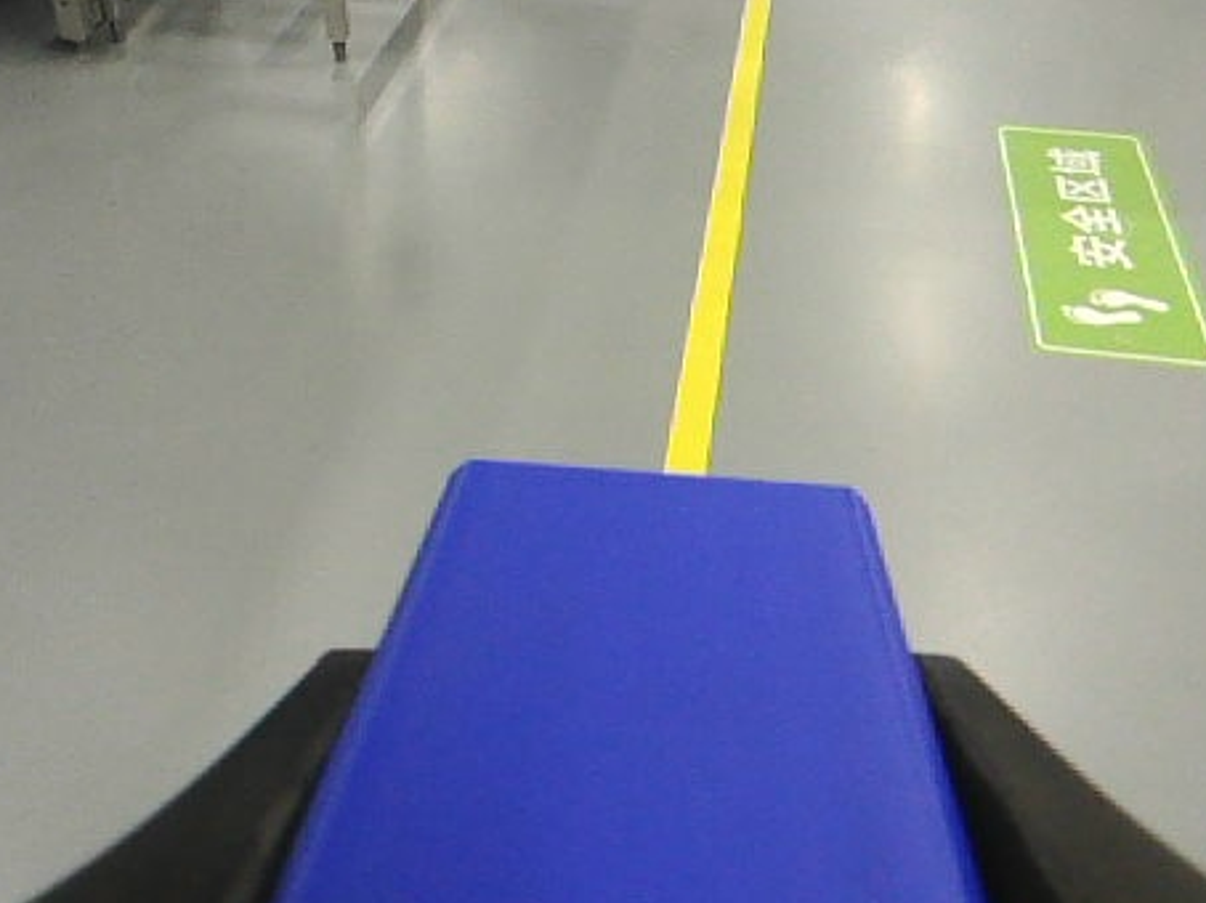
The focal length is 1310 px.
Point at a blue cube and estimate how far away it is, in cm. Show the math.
Location: (633, 848)
Endpoints: (322, 782), (947, 782)
Size in the image = 947 - 322 = 625 px
Physical size ≈ 4.4 cm
Depth = focal length × physical size / size in the image = 1310 × 4.4 / 625 = 9.2 cm
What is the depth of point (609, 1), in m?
2.96
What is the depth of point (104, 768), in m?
1.29
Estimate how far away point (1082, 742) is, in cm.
137.4
